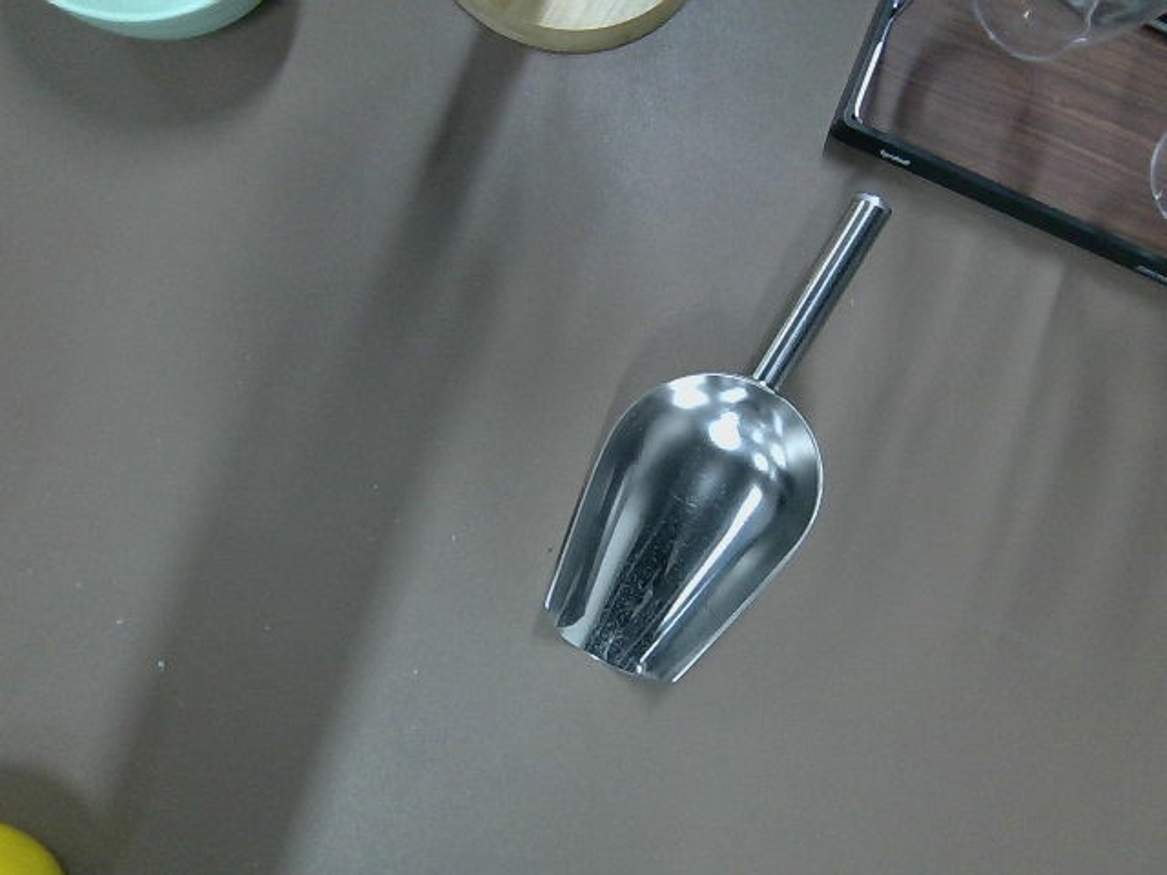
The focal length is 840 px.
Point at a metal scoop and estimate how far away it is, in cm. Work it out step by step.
Location: (702, 491)
Endpoints: (676, 380), (820, 500)
Span in the image = √((820 - 676)² + (500 - 380)²) = 187 px
True span ≈ 8.2 cm
Depth = focal length · true span / span in the image = 840 · 8.2 / 187 = 36.8 cm
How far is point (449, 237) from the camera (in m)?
0.398
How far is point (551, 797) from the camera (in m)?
0.395
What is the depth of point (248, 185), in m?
0.390
